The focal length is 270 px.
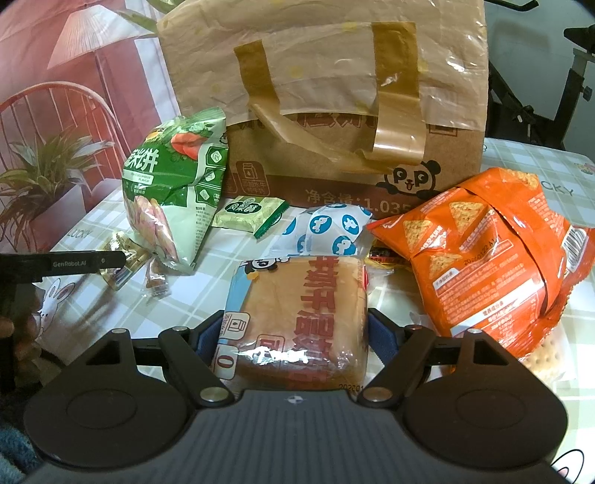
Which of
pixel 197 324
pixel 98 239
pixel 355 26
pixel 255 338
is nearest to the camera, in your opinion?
pixel 255 338

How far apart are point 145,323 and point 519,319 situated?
0.256 meters

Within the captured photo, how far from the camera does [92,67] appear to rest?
14.67 inches

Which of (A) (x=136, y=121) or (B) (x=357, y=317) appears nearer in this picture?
(B) (x=357, y=317)

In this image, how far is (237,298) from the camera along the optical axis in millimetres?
130

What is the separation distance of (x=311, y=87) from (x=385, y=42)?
0.065m

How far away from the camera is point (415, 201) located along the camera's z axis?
0.670 ft

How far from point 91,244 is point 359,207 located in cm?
37.0

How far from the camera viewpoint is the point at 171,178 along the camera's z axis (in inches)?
9.04

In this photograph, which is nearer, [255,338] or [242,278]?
[255,338]

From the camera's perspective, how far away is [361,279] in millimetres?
132

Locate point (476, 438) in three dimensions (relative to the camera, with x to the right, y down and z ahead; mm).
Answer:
(35, 37, 35)

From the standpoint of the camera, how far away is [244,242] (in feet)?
0.833

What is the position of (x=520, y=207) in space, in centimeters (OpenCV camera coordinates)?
(12.8, -2.2, 11.7)

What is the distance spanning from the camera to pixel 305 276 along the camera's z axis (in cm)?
13.4

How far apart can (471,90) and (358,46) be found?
7.8 centimetres

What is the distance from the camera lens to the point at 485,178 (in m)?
0.147

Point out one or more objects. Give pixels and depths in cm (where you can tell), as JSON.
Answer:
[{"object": "big brown paper bag", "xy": [335, 93], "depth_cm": 17.4}, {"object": "pale round cracker pack", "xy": [547, 354]}, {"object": "small pale-green pastry packet", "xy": [249, 212], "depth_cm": 25.9}]
